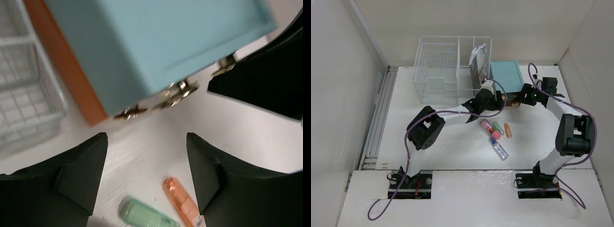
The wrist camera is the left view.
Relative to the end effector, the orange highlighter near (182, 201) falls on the right.
